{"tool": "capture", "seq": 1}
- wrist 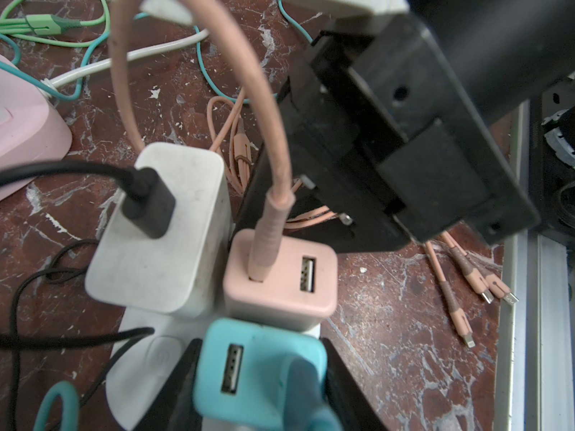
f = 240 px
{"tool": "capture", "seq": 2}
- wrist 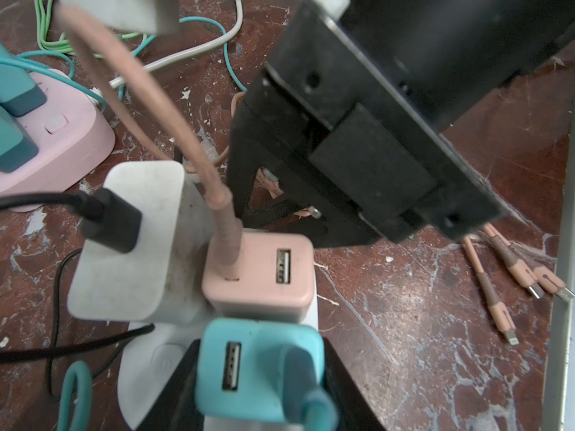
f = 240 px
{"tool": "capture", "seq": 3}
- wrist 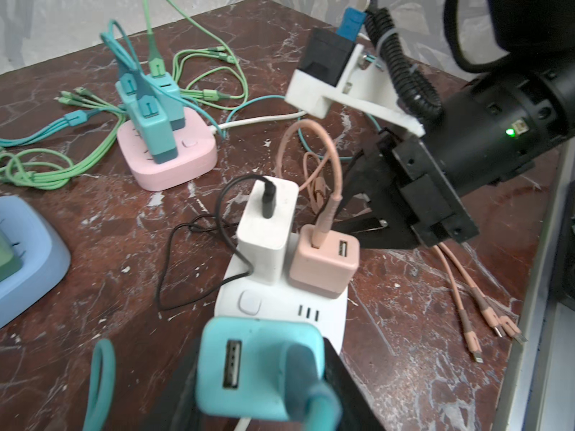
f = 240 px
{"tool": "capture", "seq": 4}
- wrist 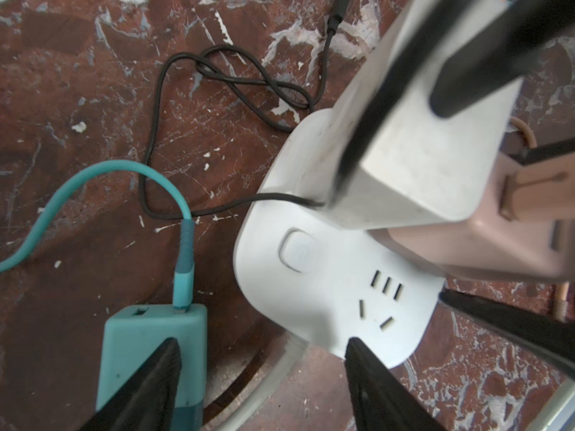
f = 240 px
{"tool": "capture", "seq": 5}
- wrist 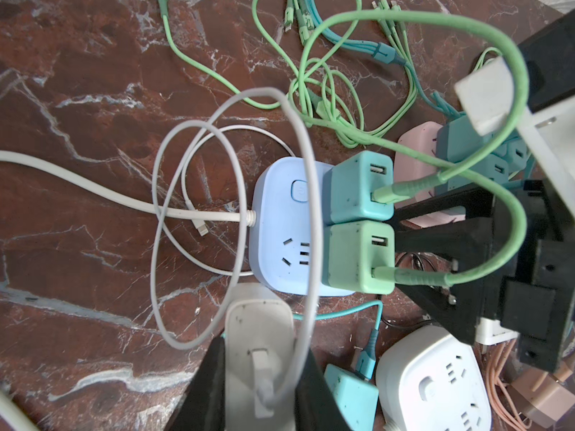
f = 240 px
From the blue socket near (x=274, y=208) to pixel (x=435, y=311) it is 119 mm.
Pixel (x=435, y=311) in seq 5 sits 161 mm from the camera.
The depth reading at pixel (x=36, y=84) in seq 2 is 162 mm.
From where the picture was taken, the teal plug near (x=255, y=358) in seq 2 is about 73 mm away.
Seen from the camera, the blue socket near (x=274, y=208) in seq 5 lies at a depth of 177 mm.
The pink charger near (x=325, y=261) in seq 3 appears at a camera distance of 159 mm.
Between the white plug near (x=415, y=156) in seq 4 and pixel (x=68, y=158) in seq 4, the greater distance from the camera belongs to pixel (x=68, y=158) in seq 4.
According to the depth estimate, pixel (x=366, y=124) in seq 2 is 52 mm from the camera.
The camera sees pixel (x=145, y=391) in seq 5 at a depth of 157 mm.
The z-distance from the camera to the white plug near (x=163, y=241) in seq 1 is 73 mm.
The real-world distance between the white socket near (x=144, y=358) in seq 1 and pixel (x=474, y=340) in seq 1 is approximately 203 mm.
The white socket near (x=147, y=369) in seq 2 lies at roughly 115 mm from the camera.
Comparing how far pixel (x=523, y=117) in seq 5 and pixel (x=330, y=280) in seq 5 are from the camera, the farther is pixel (x=330, y=280) in seq 5.
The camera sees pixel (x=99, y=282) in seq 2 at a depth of 72 mm.
